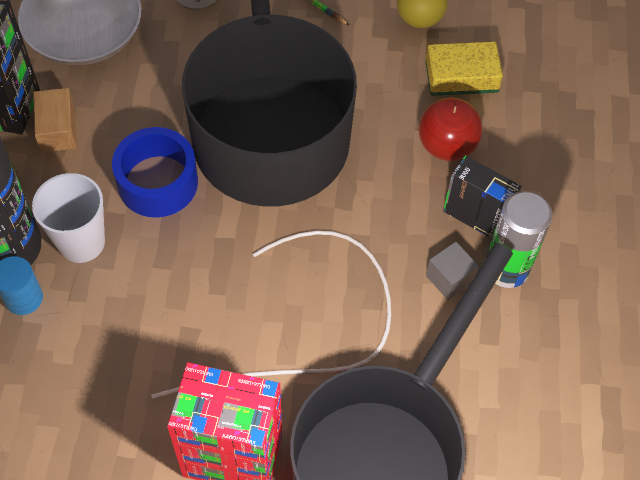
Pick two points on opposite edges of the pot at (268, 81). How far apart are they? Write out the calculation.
Actual size ≈ 22.6 cm
Edges: (254, 204), (277, 15)
Size in pixels = √((277 − 254)² + (204 − 15)²) = 190 px
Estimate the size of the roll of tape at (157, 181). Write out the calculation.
Actual size ≈ 10.7 cm
Edges: (144, 128), (166, 215)
Size in pixels = √((166 − 144)² + (215 − 128)²) = 90 px
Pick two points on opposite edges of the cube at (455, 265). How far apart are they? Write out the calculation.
Actual size ≈ 5.3 cm
Edges: (434, 285), (468, 255)
Size in pixels = √((468 − 434)² + (285 − 255)²) = 45 px
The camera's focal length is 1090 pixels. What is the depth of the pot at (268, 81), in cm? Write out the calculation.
Distance = focal length × actual size / size in pixels = 1090 × 22.6 / 190 = 129.7 cm
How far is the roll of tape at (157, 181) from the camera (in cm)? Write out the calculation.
Distance = focal length × actual size / size in pixels = 1090 × 10.7 / 90 = 129.6 cm
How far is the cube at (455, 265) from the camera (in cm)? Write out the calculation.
Distance = focal length × actual size / size in pixels = 1090 × 5.3 / 45 = 128.4 cm
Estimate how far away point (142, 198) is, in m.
1.25
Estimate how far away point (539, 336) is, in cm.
121.8
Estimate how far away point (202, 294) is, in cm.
123.5
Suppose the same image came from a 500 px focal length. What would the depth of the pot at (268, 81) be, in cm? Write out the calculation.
Distance = focal length × actual size / size in pixels = 500 × 22.6 / 190 = 59.5 cm
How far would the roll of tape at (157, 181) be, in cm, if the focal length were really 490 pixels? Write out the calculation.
Distance = focal length × actual size / size in pixels = 490 × 10.7 / 90 = 58.3 cm
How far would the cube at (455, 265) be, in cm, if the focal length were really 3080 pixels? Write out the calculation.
Distance = focal length × actual size / size in pixels = 3080 × 5.3 / 45 = 362.8 cm
